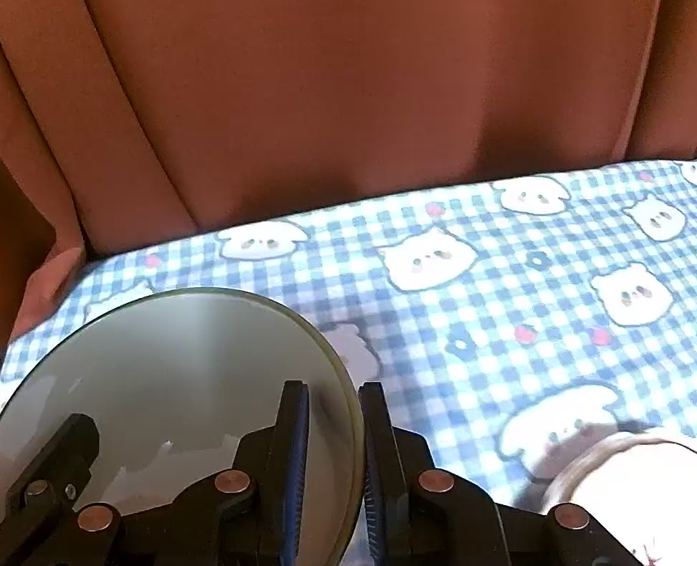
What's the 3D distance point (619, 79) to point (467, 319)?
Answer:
14 inches
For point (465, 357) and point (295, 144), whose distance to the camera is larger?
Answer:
point (295, 144)
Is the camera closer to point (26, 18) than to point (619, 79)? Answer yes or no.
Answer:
yes
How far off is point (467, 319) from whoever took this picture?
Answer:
16 inches
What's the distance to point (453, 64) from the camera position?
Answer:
16 inches
